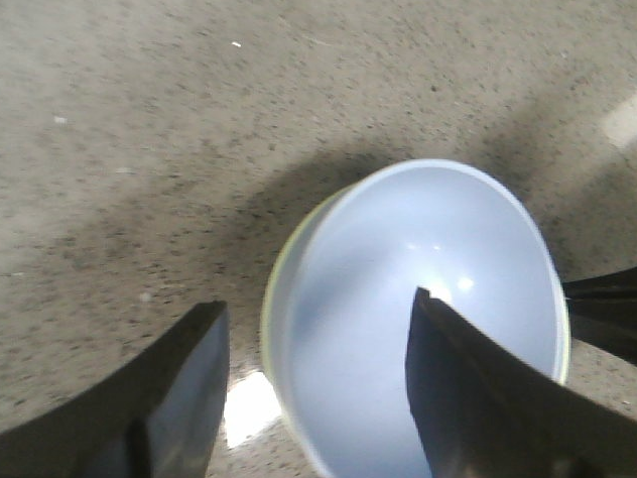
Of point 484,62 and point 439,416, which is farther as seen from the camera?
point 484,62

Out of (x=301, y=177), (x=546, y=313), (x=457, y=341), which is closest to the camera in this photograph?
(x=457, y=341)

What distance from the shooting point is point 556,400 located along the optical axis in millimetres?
75

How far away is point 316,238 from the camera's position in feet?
0.595

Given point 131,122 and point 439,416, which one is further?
point 131,122

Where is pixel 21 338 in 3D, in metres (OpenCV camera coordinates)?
(-0.131, 0.044, 0.223)

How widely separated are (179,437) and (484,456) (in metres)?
0.050

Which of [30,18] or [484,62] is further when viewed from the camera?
[484,62]

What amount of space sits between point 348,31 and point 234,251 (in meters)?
0.133

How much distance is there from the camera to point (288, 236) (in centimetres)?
25.0

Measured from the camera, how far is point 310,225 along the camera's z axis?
0.667 feet

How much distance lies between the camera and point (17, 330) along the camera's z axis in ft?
0.730

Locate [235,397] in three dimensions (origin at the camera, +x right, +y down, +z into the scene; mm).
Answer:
(-39, 75, 239)

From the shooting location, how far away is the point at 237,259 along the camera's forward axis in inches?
9.59

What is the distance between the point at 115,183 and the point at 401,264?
0.475 ft

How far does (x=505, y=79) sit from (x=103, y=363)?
25.9 cm

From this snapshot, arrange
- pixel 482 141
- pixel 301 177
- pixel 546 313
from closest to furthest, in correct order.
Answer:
pixel 546 313 → pixel 301 177 → pixel 482 141

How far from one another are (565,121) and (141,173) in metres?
0.238

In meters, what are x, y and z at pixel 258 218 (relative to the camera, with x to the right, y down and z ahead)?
(-0.030, -0.010, 0.247)

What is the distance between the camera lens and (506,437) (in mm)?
74

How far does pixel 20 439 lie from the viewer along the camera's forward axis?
2.57 inches

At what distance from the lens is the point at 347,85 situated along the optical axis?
10.33 inches

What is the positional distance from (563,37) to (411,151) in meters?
0.122
